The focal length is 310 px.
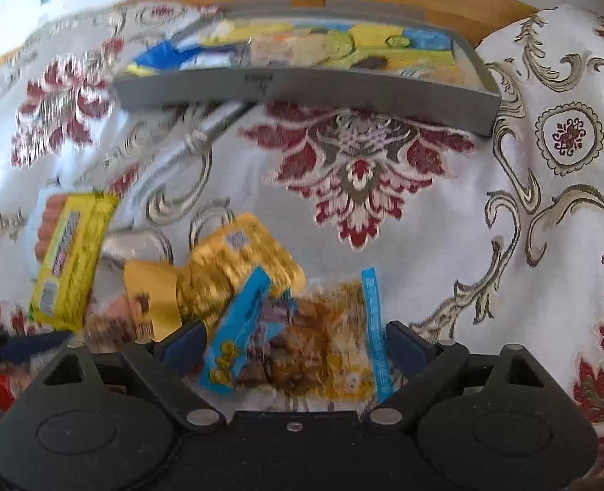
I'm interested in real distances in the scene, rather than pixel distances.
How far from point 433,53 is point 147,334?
0.42 metres

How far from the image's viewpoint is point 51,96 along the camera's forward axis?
255mm

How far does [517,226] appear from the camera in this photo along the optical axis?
0.16 meters

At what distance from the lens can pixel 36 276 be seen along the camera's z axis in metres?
0.19

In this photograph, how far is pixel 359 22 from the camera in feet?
1.16

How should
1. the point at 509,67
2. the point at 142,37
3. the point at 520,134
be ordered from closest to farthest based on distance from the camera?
the point at 520,134 → the point at 509,67 → the point at 142,37

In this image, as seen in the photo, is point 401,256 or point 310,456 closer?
point 310,456

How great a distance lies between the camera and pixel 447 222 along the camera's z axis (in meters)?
0.17

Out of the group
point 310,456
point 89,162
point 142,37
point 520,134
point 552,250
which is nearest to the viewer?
point 310,456

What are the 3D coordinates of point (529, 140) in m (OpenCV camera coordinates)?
(0.178, -0.083, 0.185)

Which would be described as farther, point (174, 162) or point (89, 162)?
point (89, 162)

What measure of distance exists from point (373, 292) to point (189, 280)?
0.319ft

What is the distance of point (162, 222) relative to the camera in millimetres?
193

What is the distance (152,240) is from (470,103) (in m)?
0.24

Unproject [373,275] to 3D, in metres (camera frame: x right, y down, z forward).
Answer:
(0.038, 0.016, 0.162)

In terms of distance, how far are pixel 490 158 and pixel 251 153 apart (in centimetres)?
16.6

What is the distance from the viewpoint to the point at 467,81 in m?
0.25

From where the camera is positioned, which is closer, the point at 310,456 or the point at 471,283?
the point at 310,456

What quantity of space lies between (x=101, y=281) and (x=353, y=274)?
6.56 inches

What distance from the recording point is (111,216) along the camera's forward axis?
19.8 cm

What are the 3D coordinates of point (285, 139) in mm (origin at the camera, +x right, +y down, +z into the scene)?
(-11, -75, 213)

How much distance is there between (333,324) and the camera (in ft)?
0.51

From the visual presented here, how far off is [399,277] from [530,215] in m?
0.10
